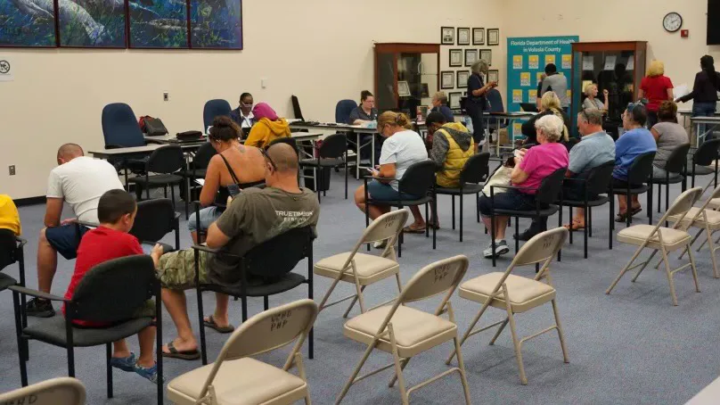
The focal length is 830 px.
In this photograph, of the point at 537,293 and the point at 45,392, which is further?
the point at 537,293

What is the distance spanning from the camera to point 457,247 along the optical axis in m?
6.98

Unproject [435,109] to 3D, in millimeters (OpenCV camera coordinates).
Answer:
(980, -1212, 10852)

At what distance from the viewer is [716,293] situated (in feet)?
18.4

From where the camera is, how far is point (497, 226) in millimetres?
6691

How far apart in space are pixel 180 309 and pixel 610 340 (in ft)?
7.80

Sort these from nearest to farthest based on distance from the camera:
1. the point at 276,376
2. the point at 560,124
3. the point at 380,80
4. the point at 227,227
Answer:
1. the point at 276,376
2. the point at 227,227
3. the point at 560,124
4. the point at 380,80

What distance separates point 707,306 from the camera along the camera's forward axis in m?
5.32

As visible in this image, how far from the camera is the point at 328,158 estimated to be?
9.42 meters

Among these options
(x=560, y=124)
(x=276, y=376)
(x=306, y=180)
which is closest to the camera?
(x=276, y=376)

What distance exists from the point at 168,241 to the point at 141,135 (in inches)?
98.3

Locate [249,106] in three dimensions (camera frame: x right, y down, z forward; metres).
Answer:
(-1.35, -1.18, 10.25)

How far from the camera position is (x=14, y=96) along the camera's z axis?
9.14 m

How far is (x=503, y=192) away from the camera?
647cm

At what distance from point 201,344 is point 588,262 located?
11.1 feet

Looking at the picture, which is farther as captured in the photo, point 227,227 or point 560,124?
point 560,124

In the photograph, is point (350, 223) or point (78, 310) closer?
point (78, 310)

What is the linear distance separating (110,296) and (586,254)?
424 centimetres

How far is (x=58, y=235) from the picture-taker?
5043mm

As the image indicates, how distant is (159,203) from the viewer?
4.93 metres

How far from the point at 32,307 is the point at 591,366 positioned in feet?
11.0

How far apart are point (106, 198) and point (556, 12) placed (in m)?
12.9

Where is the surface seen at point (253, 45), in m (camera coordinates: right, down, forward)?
(-1.47, -2.16, 11.52)
